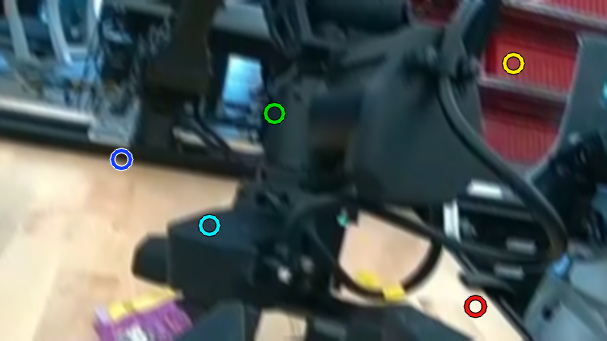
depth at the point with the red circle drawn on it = 24 inches
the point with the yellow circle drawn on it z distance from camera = 131 inches
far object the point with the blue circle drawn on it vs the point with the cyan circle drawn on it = the point with the blue circle drawn on it
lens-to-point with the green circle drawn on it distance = 13 inches
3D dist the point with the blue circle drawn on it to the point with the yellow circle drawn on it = 117 inches
